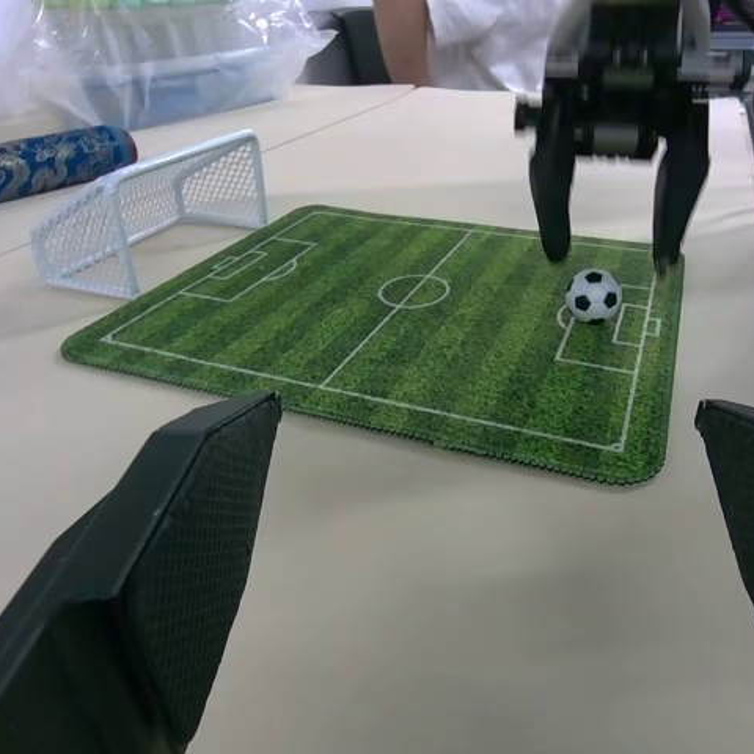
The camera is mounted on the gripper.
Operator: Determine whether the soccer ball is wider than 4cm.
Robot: No
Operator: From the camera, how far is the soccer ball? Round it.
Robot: 25cm
